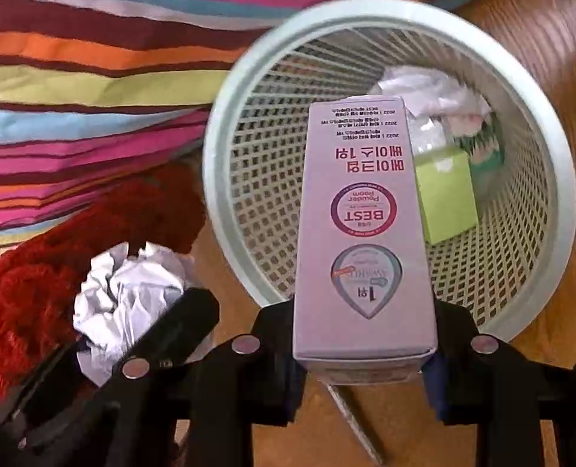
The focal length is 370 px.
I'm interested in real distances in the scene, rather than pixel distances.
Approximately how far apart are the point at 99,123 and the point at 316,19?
0.146 metres

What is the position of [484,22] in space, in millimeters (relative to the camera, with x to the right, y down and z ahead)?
(198, -219, 293)

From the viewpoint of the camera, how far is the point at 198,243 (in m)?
0.669

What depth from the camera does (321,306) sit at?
0.267 ft

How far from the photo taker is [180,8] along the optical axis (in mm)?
129

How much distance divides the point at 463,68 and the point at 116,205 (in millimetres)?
346

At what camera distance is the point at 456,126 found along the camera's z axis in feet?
1.052

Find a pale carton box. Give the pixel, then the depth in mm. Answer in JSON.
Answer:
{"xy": [364, 243], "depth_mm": 86}

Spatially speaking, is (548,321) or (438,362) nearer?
(438,362)

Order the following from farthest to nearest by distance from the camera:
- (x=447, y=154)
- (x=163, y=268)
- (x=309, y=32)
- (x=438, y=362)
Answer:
1. (x=447, y=154)
2. (x=309, y=32)
3. (x=163, y=268)
4. (x=438, y=362)

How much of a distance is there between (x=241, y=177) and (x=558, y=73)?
332 mm

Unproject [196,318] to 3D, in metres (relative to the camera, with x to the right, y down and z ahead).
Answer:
(-0.034, 0.031, 0.130)

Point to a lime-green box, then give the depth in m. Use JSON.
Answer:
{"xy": [444, 202], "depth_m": 0.322}

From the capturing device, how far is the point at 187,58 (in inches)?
7.24

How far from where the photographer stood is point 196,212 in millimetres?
434

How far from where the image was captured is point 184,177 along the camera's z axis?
428 mm

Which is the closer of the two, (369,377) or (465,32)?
(369,377)

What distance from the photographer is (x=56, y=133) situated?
7.45 inches
